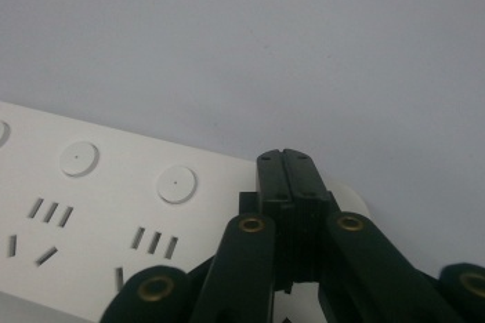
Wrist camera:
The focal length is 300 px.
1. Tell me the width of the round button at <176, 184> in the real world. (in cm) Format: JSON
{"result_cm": 1.4}
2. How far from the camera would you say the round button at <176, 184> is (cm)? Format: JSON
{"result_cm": 11.1}
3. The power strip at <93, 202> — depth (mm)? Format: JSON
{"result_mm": 110}
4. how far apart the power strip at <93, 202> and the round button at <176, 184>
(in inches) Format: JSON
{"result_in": 1.2}
